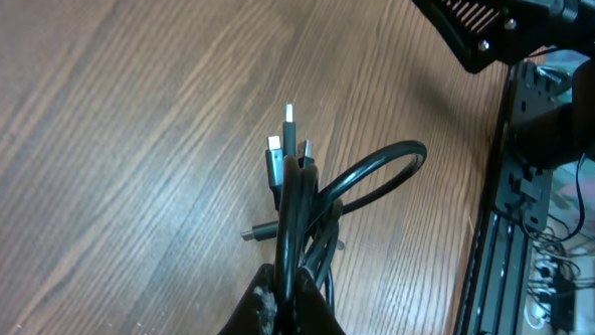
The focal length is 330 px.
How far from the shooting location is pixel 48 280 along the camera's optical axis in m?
0.263

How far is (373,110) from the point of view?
0.399 m

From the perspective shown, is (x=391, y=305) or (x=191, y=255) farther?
(x=391, y=305)

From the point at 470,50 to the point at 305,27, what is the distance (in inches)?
8.98

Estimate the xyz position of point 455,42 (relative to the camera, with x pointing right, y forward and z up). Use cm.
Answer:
(11.4, 23.6, 9.0)

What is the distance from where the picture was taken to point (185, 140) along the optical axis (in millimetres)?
329

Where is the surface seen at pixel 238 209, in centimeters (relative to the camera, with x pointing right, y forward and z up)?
(-5.8, 32.1, -4.2)

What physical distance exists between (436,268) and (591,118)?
7.91 inches

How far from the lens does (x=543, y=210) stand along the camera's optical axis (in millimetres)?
383

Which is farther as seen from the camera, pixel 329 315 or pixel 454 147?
pixel 454 147

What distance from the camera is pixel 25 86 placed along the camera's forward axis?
0.305m

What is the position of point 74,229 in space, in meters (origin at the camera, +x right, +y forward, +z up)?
(-0.195, 0.279, -0.055)

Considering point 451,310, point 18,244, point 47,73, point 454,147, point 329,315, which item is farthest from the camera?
point 454,147

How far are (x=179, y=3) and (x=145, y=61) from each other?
8.9 centimetres

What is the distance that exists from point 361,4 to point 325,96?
0.161m

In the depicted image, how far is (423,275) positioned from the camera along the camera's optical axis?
351 millimetres

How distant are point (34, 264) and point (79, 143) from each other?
4.36 inches

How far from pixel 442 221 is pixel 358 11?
29.3cm

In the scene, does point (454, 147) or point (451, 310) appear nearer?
point (451, 310)

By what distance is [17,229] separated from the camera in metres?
0.268

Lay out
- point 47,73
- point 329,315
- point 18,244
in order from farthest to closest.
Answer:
point 47,73, point 18,244, point 329,315

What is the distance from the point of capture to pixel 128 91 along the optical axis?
0.329m

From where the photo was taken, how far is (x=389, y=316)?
32.8 centimetres
